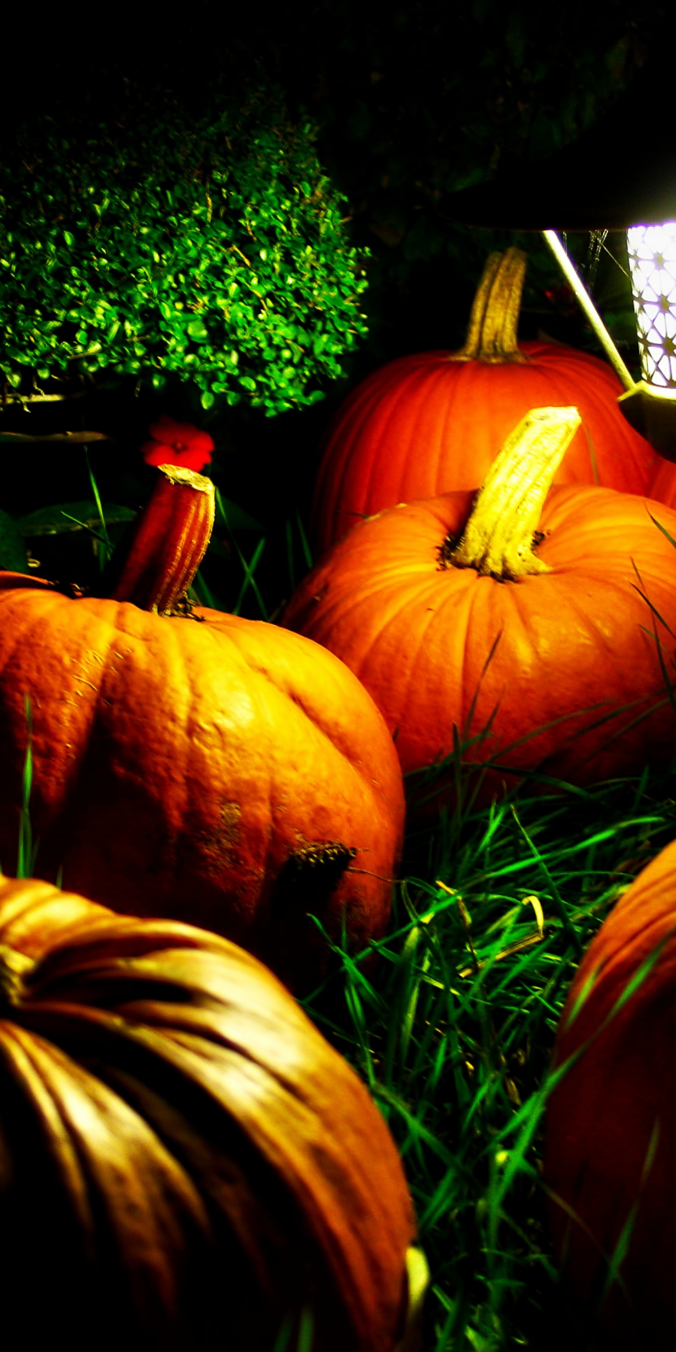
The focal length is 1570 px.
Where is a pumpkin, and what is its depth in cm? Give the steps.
Position in the image: (469, 417)
Opposite edges: (320, 462), (613, 373)
Size in the image = √((613 − 320)² + (462 − 373)²) = 306 px
Real size ≈ 29.1 cm
Depth = focal length × real size ÷ size in the image = 1570 × 29.1 ÷ 306 = 149.3 cm
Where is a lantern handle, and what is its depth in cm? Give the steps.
Position in the image: (588, 307)
Opposite edges: (546, 230), (631, 388)
Size in the image = √((631 − 546)² + (388 − 230)²) = 179 px
Real size ≈ 13.3 cm
Depth = focal length × real size ÷ size in the image = 1570 × 13.3 ÷ 179 = 116.7 cm
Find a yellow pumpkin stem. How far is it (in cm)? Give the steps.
Position in the image: (516, 497)
Opposite edges: (482, 572), (556, 409)
Size in the image = √((556 − 482)² + (572 − 409)²) = 179 px
Real size ≈ 13.9 cm
Depth = focal length × real size ÷ size in the image = 1570 × 13.9 ÷ 179 = 121.9 cm
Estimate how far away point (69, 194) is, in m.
1.296
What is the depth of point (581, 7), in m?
1.587
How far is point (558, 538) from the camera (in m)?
1.260
